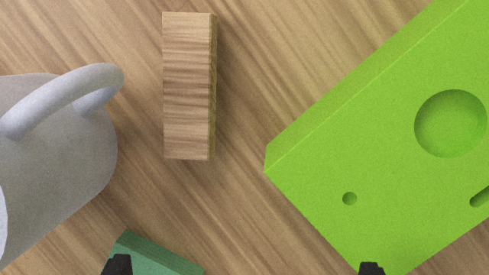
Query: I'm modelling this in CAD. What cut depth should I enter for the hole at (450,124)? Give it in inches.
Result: 0.3 inches
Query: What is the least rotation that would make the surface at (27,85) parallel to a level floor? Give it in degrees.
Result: 90°
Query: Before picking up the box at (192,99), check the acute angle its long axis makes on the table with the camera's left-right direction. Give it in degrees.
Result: 88°
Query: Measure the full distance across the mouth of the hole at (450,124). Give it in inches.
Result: 1.1 inches
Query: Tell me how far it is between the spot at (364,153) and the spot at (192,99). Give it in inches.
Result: 3.3 inches
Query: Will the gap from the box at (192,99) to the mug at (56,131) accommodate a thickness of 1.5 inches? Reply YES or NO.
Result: NO
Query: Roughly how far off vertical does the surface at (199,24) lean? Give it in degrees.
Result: 90°
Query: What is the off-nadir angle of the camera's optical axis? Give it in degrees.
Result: 14°
